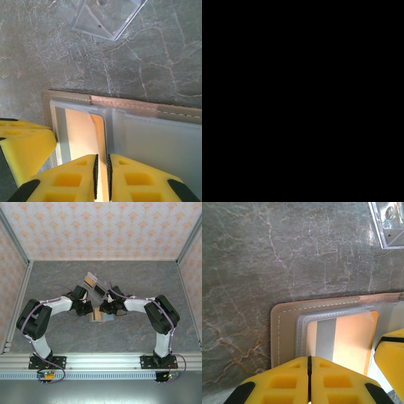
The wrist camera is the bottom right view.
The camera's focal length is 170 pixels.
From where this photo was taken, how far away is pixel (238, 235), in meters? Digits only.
0.066

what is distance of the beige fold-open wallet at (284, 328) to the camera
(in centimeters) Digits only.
8.8

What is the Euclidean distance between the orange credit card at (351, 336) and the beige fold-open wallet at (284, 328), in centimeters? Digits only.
4.9

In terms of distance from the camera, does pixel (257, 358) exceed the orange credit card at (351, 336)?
No.

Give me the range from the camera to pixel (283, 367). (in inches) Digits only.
3.0

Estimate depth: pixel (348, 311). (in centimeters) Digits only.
10.3

